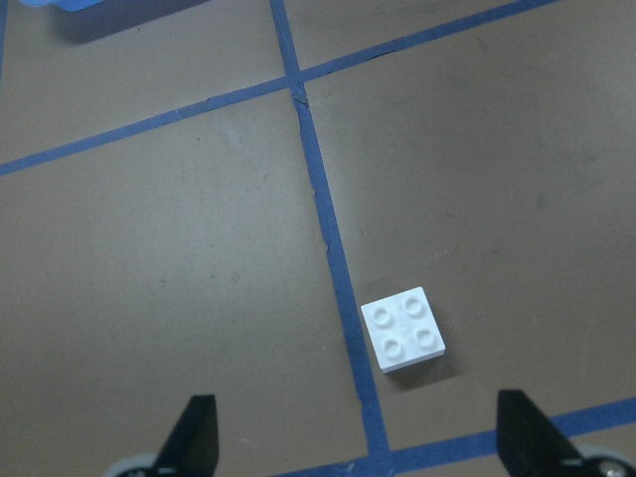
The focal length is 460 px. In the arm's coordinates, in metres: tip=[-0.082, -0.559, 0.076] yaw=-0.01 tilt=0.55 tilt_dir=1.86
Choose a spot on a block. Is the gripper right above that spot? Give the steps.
Block: at (402, 328)
Where the gripper would land: (373, 415)
Gap right in the picture ≈ 0.019 m
Gap up in the picture ≈ 0.037 m
Picture right, in the arm's axes = (cos(yaw), sin(yaw)) = (cos(-0.01), sin(-0.01)) = (1.000, -0.010)
Picture up, in the arm's axes = (-sin(yaw), cos(yaw)) = (0.010, 1.000)
Move = gap right × picture right + gap up × picture up = 0.019 × (1.000, -0.010) + 0.037 × (0.010, 1.000) = (0.019, 0.037) m
New position = tip + move = (-0.082, -0.559) + (0.019, 0.037) = (-0.063, -0.522) m
Length of the move = √(0.019² + 0.037²) = 0.042 m
Lined up (within 0.02 m)? 0.042 ≥ 0.02, so no
